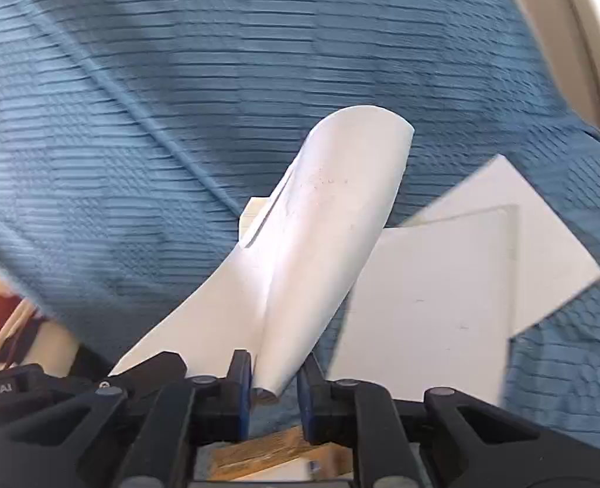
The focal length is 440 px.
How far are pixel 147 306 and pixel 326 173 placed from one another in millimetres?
446

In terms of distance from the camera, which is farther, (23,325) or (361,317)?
(23,325)

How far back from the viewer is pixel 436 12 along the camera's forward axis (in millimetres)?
330

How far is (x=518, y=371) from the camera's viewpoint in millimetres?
265

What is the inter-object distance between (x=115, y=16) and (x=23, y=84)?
138 mm

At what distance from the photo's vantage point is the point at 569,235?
0.983 feet

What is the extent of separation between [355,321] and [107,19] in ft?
1.132

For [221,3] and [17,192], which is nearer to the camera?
[221,3]

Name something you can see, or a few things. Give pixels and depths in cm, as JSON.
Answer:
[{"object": "cushion", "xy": [174, 102], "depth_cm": 34.2}, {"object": "curled white sheet", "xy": [321, 225], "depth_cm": 14.0}]

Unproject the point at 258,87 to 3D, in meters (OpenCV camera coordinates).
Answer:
(-0.033, -0.131, 0.348)

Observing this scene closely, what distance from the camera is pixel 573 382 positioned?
232mm

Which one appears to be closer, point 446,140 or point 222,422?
point 222,422

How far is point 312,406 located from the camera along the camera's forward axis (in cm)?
9.4

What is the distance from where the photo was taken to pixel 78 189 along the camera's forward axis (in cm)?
43.0

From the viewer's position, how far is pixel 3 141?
393 mm

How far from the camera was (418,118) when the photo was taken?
0.381 meters

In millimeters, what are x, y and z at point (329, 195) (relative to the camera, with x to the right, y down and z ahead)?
(10, -16, 146)

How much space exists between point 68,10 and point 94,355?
1.571ft
